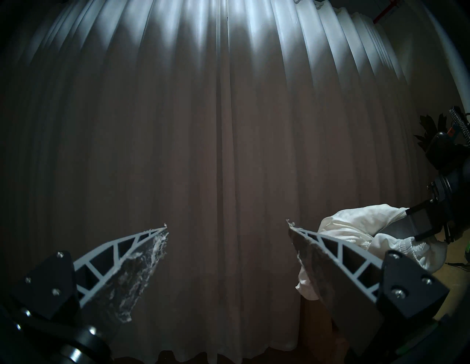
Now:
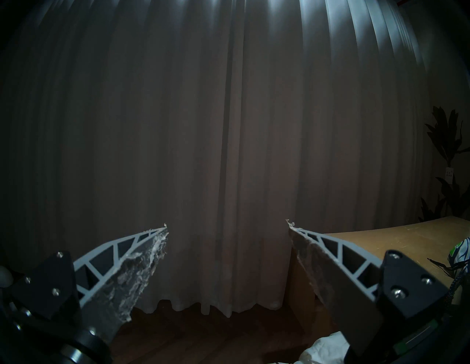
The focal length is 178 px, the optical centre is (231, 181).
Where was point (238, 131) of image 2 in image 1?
[232, 163]
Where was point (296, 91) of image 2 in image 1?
[284, 121]
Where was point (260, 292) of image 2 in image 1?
[272, 333]
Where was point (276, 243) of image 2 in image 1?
[283, 278]
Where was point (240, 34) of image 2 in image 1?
[226, 72]
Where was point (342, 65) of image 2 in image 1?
[325, 92]
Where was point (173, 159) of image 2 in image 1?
[168, 196]
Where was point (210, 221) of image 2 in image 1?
[210, 260]
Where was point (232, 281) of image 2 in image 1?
[240, 325]
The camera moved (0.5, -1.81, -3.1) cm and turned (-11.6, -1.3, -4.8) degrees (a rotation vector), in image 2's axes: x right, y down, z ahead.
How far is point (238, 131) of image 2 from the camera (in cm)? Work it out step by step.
Same point in image 1: (232, 163)
Lens distortion: small
With the camera's turn undone = (232, 163) rotated by (11.6, 1.3, 4.8) degrees = (239, 126)
Shift in y = 126 − 131 = -5 px, too small to triangulate
Depth ≈ 96.9 cm
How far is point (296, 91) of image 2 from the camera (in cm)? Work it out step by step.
Same point in image 1: (284, 121)
Lens distortion: small
With the camera's turn undone = (284, 121) rotated by (11.6, 1.3, 4.8) degrees = (301, 82)
Shift in y = 82 − 91 = -9 px, too small to triangulate
Depth ≈ 102.3 cm
